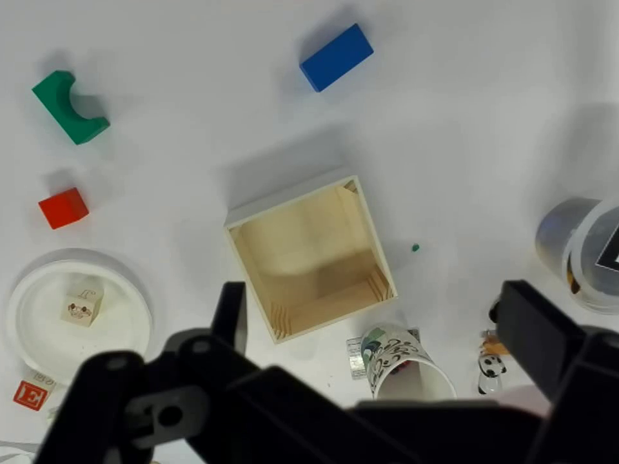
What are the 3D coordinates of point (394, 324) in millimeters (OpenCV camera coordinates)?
(97, 106, 546)

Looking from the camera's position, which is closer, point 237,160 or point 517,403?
point 237,160

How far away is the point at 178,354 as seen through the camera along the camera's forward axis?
111 mm

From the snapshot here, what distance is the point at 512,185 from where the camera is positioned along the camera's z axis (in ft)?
1.66

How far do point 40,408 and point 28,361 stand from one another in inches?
2.69

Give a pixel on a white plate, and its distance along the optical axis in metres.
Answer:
(26,315), 0.504 metres

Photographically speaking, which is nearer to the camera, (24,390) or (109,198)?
(109,198)

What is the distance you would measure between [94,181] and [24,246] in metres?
0.11

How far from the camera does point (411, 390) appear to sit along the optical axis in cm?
51.4

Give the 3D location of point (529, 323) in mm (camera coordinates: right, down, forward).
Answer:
(65, 27, 144)

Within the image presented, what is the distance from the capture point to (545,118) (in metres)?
0.49

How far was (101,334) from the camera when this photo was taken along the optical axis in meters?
0.52

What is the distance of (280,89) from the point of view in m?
0.46

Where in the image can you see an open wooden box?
(316, 257)

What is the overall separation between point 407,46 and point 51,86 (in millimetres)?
330

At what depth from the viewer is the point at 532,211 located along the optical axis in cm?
51.7

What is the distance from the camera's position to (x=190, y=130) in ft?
1.52

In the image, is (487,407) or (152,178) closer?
(487,407)

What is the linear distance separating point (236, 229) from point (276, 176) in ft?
0.22
